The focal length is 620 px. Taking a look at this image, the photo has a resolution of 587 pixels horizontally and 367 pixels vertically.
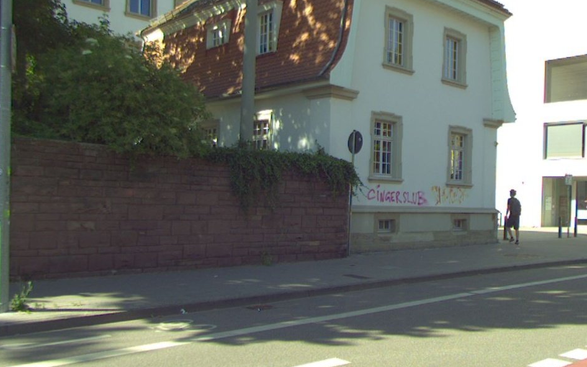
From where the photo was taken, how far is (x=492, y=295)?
1061 cm

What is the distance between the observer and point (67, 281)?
1034 cm

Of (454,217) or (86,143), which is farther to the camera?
(454,217)

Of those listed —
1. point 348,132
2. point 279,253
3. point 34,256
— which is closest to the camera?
point 34,256

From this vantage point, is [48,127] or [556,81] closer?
[48,127]

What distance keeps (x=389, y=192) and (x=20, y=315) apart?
12.2 metres

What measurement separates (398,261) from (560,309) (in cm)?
597

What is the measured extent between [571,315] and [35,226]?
8626mm

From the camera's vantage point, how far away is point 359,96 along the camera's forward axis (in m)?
17.3

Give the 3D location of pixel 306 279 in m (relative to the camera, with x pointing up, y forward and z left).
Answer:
(-1.75, 11.53, -0.24)

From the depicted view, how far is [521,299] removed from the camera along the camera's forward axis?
10060 mm

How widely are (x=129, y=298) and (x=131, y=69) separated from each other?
4374mm

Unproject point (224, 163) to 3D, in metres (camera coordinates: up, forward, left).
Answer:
(0.40, 13.18, 1.47)

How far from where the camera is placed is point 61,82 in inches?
471

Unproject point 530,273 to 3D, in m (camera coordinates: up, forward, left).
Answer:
(-2.02, 14.16, -5.49)

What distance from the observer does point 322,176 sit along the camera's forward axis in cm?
1506

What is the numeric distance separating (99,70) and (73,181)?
198cm

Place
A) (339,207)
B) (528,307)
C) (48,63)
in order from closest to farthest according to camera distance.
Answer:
(528,307)
(48,63)
(339,207)

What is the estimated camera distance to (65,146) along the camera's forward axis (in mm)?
10889

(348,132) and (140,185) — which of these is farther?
(348,132)

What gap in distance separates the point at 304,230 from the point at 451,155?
25.4 feet

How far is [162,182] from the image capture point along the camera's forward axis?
12.2 meters

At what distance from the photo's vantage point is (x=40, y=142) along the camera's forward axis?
34.7 feet
